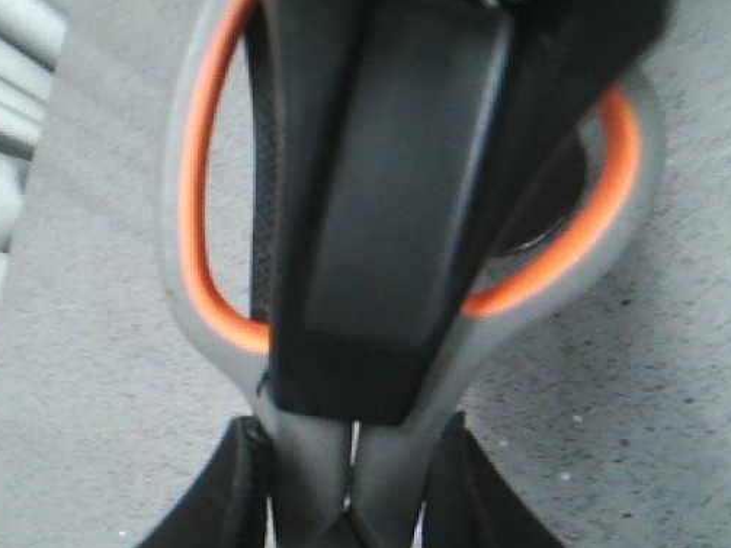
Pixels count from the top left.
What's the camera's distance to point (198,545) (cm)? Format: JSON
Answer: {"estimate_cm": 7.6}
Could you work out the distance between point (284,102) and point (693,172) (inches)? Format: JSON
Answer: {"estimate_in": 10.9}
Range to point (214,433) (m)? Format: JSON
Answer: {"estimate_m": 0.404}
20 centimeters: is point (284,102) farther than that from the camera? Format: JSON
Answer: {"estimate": false}
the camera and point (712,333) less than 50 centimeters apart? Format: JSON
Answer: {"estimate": true}
